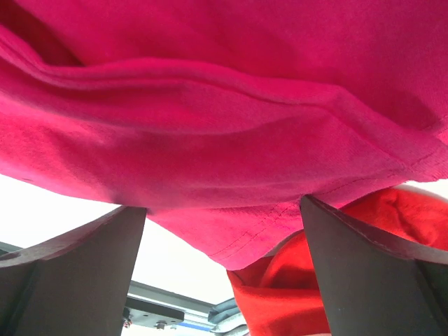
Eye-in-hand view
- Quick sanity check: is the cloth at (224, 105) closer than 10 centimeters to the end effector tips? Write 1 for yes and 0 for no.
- 1
